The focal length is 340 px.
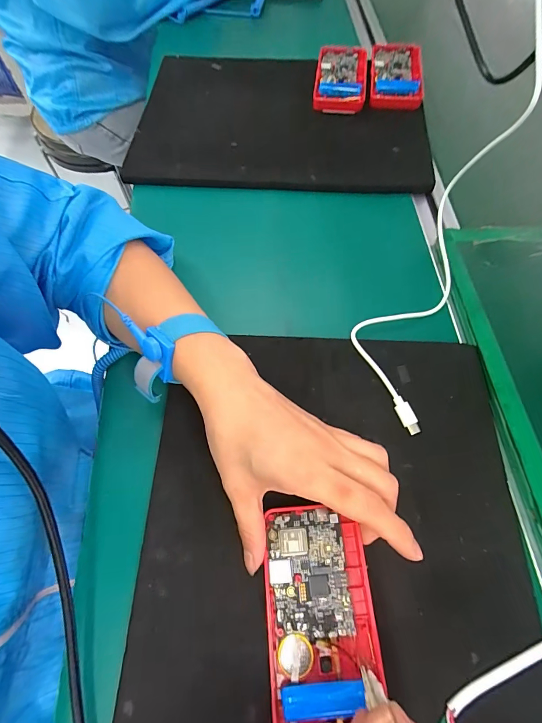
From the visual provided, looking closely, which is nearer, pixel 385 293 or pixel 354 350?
pixel 354 350

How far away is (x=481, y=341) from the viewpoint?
0.904 ft

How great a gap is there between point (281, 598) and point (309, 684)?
0.135ft

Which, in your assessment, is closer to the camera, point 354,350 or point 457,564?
point 457,564

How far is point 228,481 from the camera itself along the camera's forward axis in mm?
205

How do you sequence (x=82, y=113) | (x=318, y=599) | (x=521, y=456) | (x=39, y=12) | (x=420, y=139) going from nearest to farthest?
(x=318, y=599)
(x=521, y=456)
(x=420, y=139)
(x=39, y=12)
(x=82, y=113)

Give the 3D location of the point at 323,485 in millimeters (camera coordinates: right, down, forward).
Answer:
(28, 66, 182)

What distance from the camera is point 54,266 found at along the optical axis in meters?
0.250

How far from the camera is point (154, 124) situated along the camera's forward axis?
0.390 meters

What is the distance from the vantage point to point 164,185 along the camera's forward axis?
381 millimetres

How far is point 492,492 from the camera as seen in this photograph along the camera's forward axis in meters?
0.236

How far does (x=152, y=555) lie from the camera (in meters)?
0.223

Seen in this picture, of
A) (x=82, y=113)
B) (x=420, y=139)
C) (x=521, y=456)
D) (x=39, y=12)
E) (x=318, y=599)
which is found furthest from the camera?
(x=82, y=113)

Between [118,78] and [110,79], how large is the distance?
1.7 cm

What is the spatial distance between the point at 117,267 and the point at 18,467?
0.151 metres

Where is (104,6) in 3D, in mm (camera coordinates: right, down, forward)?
(-247, -526, 504)

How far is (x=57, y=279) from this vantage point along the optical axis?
255 mm

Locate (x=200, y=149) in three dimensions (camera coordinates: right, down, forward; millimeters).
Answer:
(-81, -244, 391)

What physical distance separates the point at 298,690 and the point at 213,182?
0.425 metres

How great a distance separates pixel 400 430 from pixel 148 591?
202 mm

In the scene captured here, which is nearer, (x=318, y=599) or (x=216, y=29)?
(x=318, y=599)

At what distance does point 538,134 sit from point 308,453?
85.6 centimetres

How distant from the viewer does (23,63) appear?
0.637 m
